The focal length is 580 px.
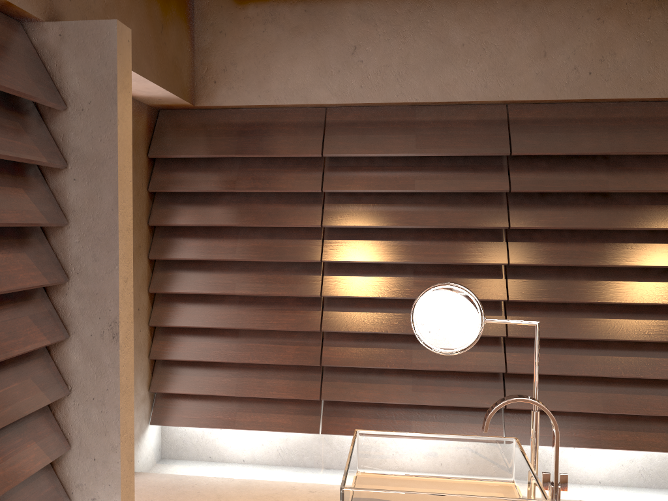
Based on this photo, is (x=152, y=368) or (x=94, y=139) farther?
(x=152, y=368)

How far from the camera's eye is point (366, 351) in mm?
3153

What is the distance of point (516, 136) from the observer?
3.01 meters

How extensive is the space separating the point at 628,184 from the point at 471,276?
908 mm

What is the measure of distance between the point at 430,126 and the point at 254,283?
4.21 feet

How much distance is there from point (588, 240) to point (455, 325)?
6.16ft

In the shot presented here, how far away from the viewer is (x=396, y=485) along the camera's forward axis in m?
1.43

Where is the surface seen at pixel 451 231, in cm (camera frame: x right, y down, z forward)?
(63, -10, 312)

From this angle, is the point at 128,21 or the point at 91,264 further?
the point at 128,21

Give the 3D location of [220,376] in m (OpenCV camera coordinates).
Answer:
(-0.64, 0.71, 3.27)

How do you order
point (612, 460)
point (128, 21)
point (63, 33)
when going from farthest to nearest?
point (612, 460) → point (128, 21) → point (63, 33)

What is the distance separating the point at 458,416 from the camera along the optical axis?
313cm

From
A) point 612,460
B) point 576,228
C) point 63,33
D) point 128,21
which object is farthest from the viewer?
point 612,460

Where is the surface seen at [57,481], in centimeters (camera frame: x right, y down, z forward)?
(-93, 78, 195)

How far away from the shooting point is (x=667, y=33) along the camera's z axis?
2.93m

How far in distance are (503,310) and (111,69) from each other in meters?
2.21

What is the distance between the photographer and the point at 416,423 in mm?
3132

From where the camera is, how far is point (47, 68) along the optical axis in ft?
6.27

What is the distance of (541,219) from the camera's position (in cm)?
299

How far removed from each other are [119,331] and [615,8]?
2.82 m

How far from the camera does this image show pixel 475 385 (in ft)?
10.2

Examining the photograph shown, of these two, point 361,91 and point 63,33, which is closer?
point 63,33

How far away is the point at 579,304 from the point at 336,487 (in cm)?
158
